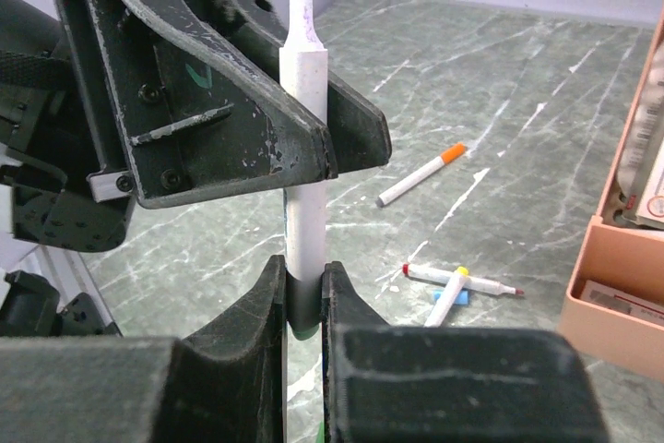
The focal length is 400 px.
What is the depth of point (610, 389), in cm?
29.8
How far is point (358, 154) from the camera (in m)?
0.117
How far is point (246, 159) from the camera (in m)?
0.112
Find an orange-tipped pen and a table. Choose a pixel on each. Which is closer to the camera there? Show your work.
Orange-tipped pen: at (419, 175), depth: about 46.9 cm
Table: at (502, 83), depth: about 51.8 cm
Depths: 46.9 < 51.8
Closer: orange-tipped pen
